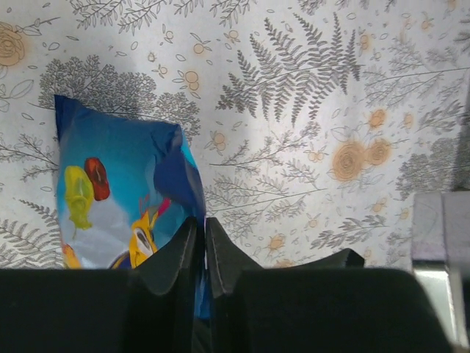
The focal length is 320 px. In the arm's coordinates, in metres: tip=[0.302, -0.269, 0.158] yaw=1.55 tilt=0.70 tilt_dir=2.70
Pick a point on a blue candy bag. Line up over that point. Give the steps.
Blue candy bag: pixel (128, 185)
Spot straight below the gripper: (152, 163)
Error right in the image ≈ -0.030 m
Error up in the image ≈ 0.010 m (measured parallel to the ground, though from here the point appears below the landing spot)
Image right, in the arm's axes = (cos(yaw), sin(yaw)) = (cos(1.55), sin(1.55)) = (0.021, 1.000)
Image up, in the arm's axes = (-sin(yaw), cos(yaw)) = (-1.000, 0.021)
Move = error right · image right + error up · image up = -0.030 · (0.021, 1.000) + 0.010 · (-1.000, 0.021) = (-0.011, -0.030) m
Target = tip + move = (0.302, -0.269) + (-0.011, -0.030) = (0.291, -0.299) m
Length of the move = √((-0.011)² + (-0.030)²) = 0.032 m
Lined up before the move (within 0.02 m)? 0.032 ≥ 0.02, so no
